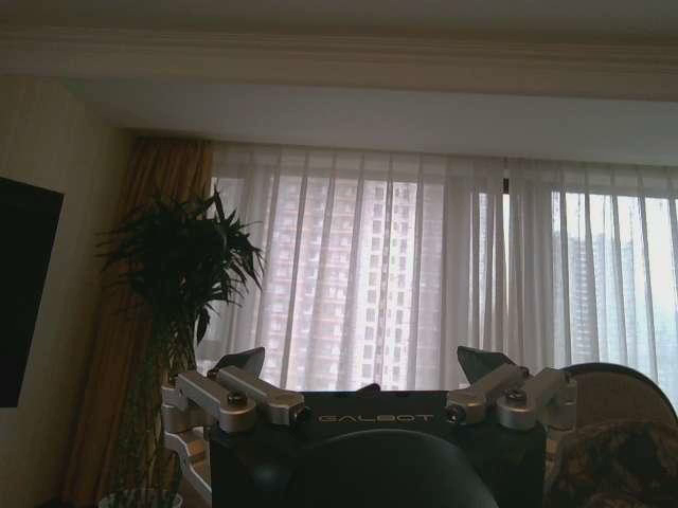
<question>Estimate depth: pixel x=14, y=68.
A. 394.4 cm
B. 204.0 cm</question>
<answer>B. 204.0 cm</answer>
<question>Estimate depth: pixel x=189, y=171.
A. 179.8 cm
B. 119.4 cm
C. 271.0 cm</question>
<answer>C. 271.0 cm</answer>
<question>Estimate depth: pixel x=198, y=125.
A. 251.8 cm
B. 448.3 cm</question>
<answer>A. 251.8 cm</answer>
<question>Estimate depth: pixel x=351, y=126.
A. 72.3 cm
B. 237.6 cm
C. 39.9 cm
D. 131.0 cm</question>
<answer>B. 237.6 cm</answer>
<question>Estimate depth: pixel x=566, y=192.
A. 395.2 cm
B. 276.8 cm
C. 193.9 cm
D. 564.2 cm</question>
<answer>B. 276.8 cm</answer>
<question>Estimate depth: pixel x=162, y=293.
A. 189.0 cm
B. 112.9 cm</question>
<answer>A. 189.0 cm</answer>
